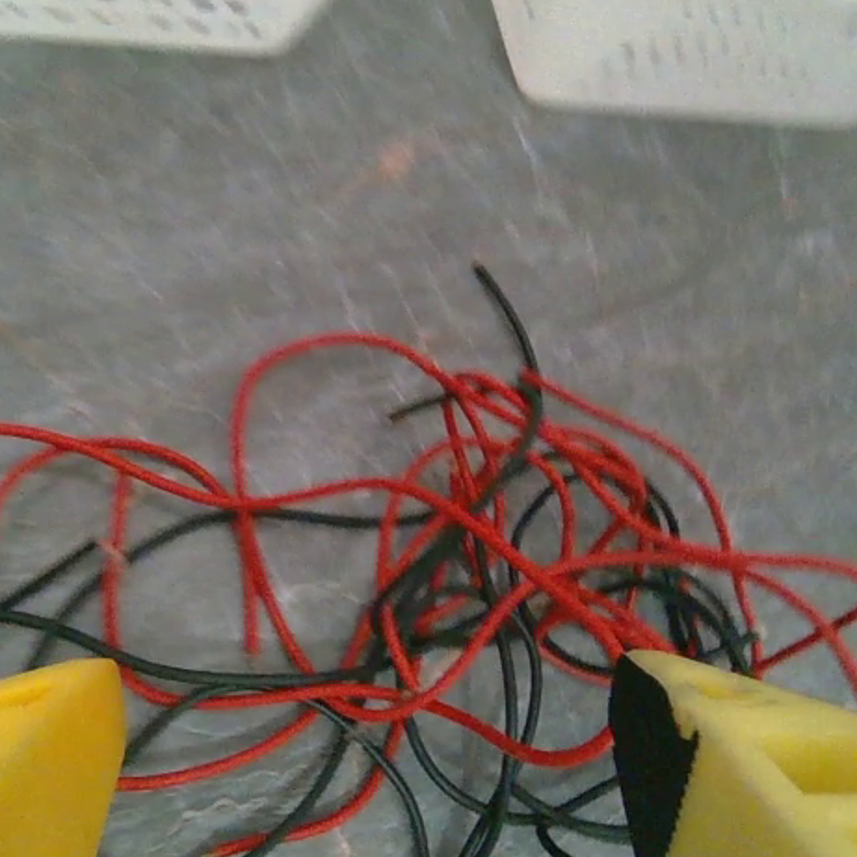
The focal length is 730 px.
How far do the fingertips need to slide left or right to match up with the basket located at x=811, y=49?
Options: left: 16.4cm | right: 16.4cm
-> right: 16.4cm
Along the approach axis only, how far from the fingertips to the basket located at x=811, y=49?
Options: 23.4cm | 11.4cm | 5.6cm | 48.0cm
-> 23.4cm
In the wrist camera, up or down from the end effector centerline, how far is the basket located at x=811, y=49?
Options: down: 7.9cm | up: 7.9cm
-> up: 7.9cm
